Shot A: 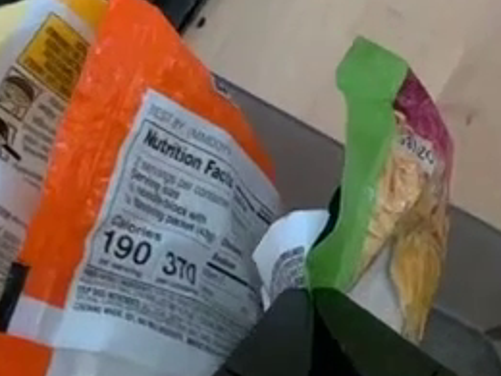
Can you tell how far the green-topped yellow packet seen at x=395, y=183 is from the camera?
About 12.6 centimetres.
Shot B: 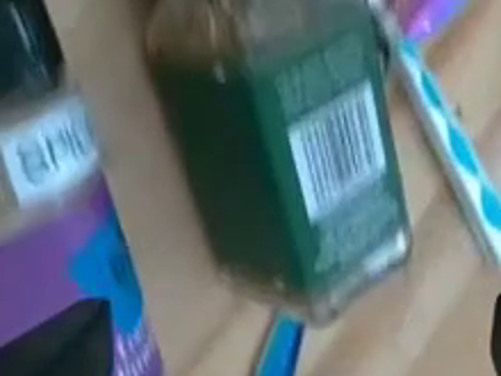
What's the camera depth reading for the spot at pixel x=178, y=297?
Roughly 20.8 centimetres.
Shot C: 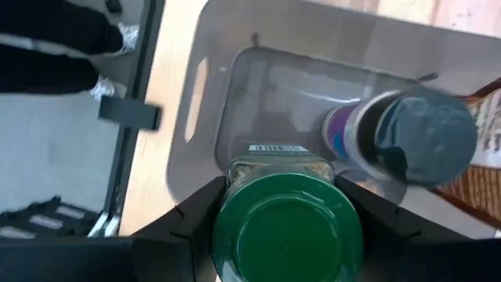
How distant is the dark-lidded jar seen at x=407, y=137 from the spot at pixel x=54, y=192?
I'd say 142.9 centimetres.
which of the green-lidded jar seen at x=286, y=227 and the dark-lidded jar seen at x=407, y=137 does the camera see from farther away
The dark-lidded jar is the more distant one.
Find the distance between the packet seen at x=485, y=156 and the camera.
12.3 centimetres.
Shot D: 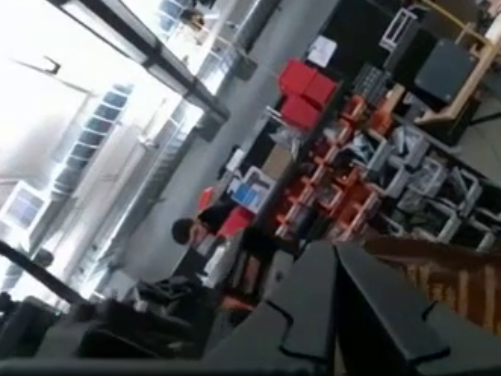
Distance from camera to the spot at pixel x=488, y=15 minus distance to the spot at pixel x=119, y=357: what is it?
Roughly 193.9 centimetres farther from the camera.
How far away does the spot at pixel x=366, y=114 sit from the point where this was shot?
The spot at pixel x=366, y=114 sits about 212.1 centimetres away.
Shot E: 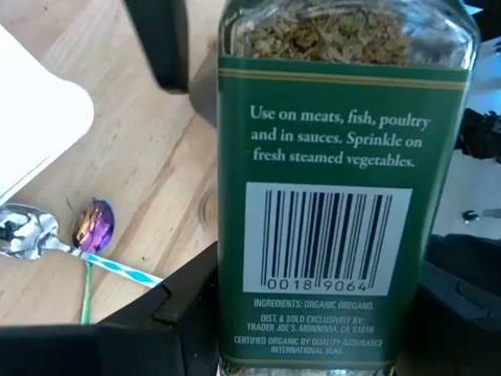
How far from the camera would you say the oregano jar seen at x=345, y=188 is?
About 5.8 centimetres from the camera.
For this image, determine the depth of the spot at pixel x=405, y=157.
Maybe 5.6 centimetres.
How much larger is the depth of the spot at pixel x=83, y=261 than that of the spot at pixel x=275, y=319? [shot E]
24.1 centimetres, approximately.
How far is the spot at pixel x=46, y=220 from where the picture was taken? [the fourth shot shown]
That's 416.0 centimetres.
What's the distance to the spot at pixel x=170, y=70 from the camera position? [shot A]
14.6 centimetres or so.
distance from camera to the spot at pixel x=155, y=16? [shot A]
Roughly 14.6 centimetres.
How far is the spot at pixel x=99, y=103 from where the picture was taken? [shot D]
I'd estimate 397.4 centimetres.
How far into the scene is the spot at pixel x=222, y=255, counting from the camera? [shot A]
Close to 15.2 centimetres.
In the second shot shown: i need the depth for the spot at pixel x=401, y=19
The spot at pixel x=401, y=19 sits about 23.3 centimetres away.
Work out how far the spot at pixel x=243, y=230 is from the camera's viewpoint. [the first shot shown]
It's roughly 16.0 centimetres from the lens.
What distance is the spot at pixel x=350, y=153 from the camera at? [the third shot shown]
Depth: 14.3 centimetres.
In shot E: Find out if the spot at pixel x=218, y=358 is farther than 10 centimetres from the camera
No
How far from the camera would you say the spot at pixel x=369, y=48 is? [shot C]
I'd estimate 21.5 centimetres.
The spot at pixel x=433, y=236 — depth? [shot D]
207.8 centimetres, roughly.
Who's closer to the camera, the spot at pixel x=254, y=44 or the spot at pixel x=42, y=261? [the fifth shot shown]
The spot at pixel x=254, y=44 is closer.
